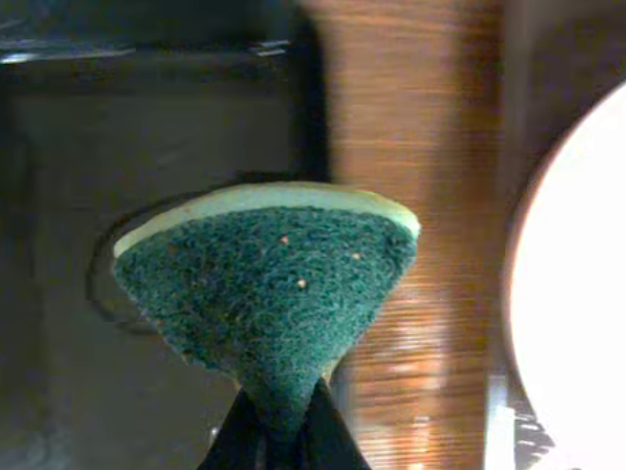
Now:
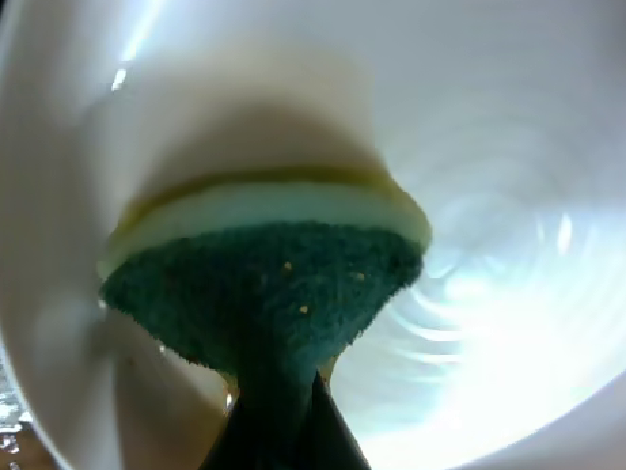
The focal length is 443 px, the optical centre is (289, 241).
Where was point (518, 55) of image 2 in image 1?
out of view
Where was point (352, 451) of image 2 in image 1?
on the gripper
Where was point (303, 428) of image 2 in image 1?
on the gripper
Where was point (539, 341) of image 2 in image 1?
out of view
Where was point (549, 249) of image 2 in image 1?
out of view
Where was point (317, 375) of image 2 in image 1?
on the gripper
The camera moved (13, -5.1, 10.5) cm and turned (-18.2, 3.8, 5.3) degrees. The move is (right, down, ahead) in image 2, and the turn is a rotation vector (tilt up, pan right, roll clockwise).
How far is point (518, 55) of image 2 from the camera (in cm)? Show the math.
Match in image 1: out of view, so can't triangulate
Depth by eye ≈ 8.5 cm
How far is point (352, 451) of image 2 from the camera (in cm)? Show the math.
Match in image 1: it moves with the camera, so can't triangulate
Depth by eye ≈ 6.3 cm
